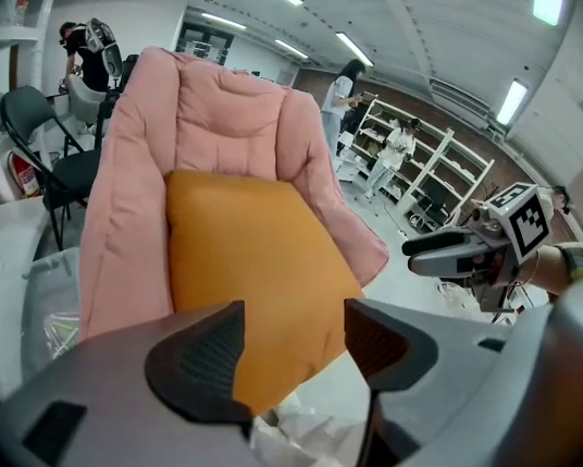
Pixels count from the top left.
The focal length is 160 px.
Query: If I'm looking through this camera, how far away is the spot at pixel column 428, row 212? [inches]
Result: about 101 inches
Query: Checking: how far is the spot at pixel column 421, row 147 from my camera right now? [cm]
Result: about 282 centimeters
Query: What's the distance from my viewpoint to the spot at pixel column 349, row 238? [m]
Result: about 0.42 meters
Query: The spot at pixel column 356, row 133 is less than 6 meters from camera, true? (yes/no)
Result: yes
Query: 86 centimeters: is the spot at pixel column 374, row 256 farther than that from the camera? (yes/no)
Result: no
